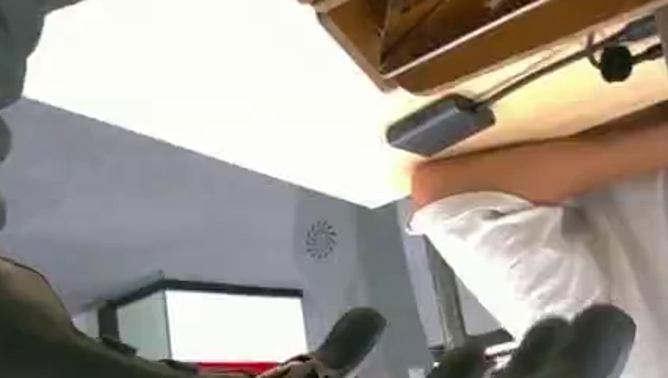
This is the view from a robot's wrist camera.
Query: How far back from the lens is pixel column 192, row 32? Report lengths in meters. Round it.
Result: 0.40 meters.
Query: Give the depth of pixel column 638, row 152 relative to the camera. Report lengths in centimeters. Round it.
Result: 62 centimeters.
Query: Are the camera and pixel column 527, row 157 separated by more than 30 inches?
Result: No.
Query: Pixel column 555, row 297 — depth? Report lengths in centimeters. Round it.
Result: 57 centimeters.
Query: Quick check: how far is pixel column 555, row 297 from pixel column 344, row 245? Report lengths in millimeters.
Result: 1136 millimeters.
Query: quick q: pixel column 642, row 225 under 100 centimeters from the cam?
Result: Yes.
